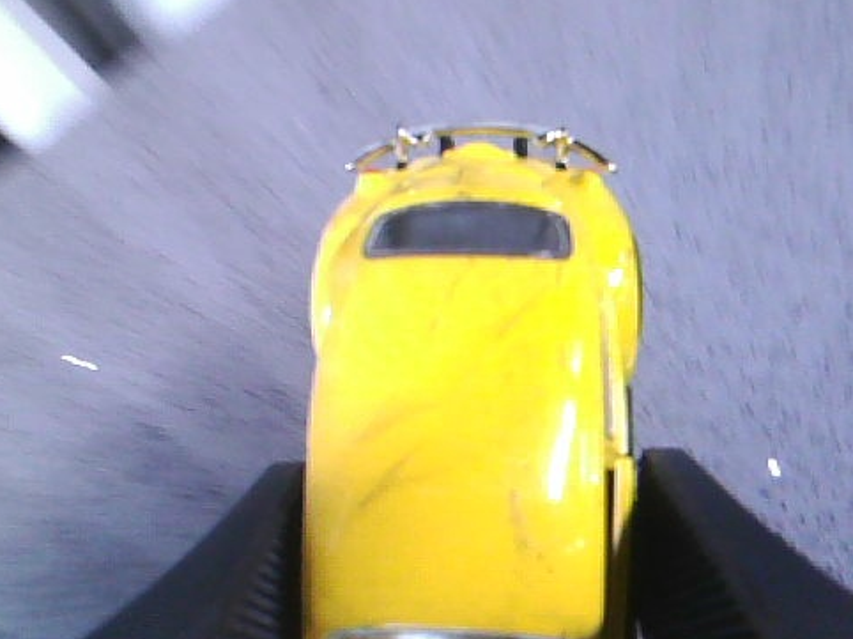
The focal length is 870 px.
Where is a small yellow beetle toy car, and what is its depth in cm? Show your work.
Position in the image: (476, 284)
Edge pixels: (308, 439), (629, 439)
Apparent span = 629 - 308 = 321 px
Actual span ~ 3.7 cm
Distance = focal length * actual span / apparent span = 870 * 3.7 / 321 = 10.0 cm
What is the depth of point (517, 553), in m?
0.091
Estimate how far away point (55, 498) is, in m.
0.337
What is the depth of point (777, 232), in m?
0.324
